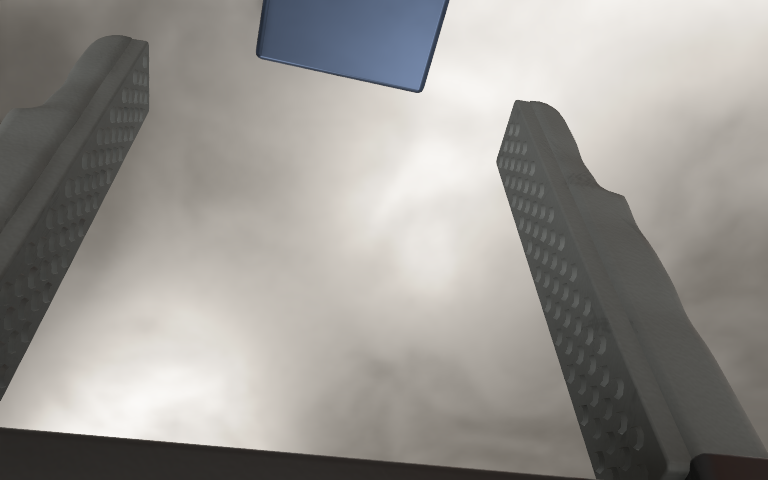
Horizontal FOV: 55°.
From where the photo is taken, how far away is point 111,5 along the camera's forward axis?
22.8cm

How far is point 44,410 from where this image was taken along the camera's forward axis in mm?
335

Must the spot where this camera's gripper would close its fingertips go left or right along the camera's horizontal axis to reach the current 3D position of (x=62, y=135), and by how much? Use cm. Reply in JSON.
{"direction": "left", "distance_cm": 4.0}

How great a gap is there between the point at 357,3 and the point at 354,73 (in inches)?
0.80

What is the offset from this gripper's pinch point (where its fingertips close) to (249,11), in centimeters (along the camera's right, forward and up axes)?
(-3.1, 6.5, 4.1)

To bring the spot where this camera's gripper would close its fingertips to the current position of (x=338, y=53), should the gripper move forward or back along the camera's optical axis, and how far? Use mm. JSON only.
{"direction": "forward", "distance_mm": 43}

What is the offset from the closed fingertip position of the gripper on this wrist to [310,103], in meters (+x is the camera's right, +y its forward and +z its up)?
(-0.013, 0.084, 0.016)

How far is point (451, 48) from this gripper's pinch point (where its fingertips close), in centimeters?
8.7

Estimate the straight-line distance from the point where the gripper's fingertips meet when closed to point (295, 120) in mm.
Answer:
90

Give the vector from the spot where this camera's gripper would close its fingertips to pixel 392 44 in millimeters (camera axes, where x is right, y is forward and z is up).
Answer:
(14, 41, 25)

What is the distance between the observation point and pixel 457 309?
0.30 metres

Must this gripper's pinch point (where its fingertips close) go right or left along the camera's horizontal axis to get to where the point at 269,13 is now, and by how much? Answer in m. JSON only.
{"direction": "left", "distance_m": 0.020}

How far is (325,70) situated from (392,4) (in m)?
0.03

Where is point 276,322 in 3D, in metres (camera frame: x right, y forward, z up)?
(-0.045, 0.306, -0.035)

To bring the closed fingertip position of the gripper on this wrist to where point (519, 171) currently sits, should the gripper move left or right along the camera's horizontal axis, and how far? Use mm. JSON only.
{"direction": "right", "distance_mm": 40}

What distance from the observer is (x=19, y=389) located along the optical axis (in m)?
0.33

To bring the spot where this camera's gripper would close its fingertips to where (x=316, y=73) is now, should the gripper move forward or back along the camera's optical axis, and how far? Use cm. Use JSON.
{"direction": "forward", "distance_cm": 7.8}

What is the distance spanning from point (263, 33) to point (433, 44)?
4.8 centimetres

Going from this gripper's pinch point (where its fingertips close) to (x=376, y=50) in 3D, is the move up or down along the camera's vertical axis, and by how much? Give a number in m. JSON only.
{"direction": "up", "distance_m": 0.023}

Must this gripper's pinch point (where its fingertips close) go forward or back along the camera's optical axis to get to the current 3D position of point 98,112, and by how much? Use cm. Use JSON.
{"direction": "back", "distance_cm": 3.9}
